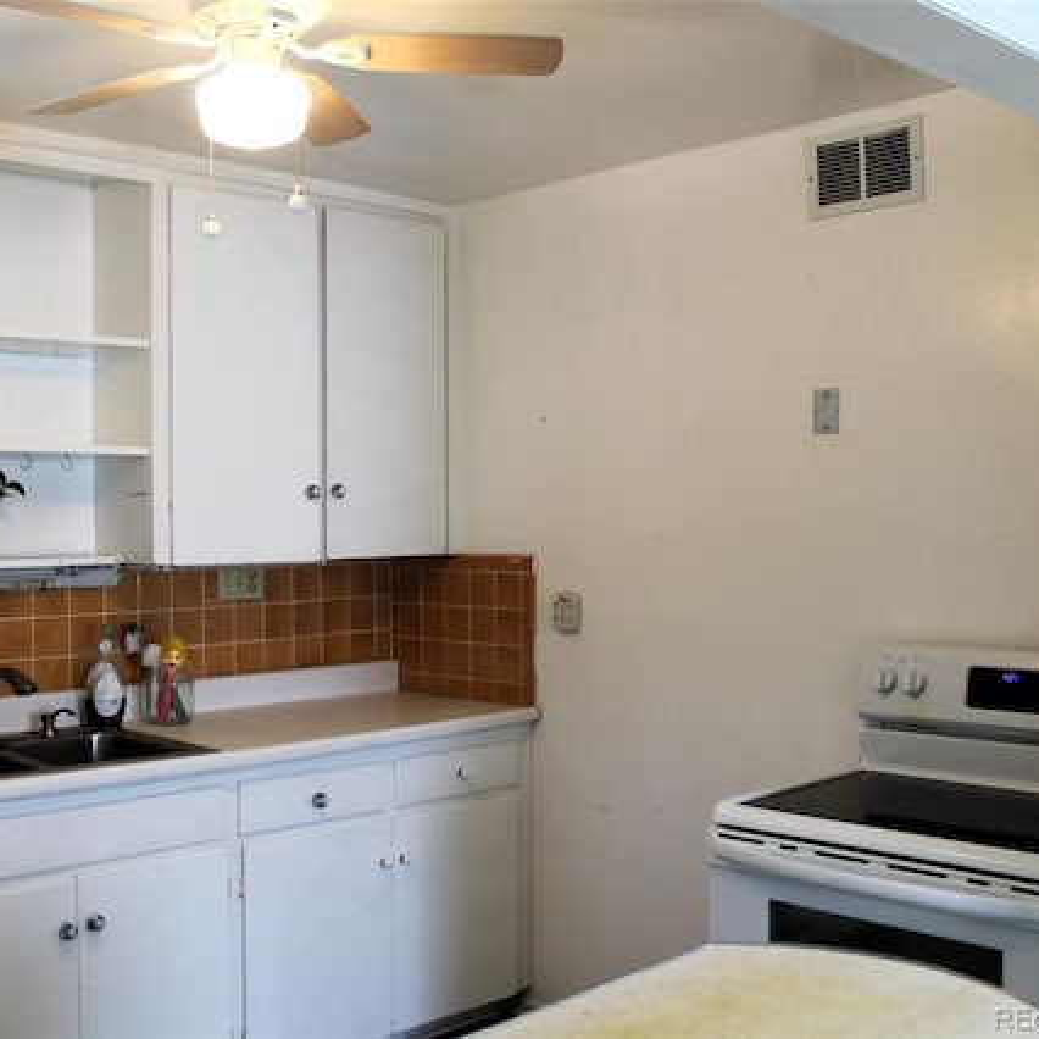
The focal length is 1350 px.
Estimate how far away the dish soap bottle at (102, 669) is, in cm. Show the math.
Endpoints: (109, 626), (103, 726)
Physical span ≈ 24.8 cm
Span in pixels = √((109 - 103)² + (726 - 626)²) = 100 px
Distance from the camera = focal length · physical span / span in pixels = 1350 · 24.8 / 100 = 334.8 cm
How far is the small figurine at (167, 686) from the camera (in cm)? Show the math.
Endpoints: (171, 636), (173, 725)
Physical span ≈ 22.7 cm
Span in pixels = √((173 - 171)² + (725 - 636)²) = 89 px
Distance from the camera = focal length · physical span / span in pixels = 1350 · 22.7 / 89 = 344.3 cm
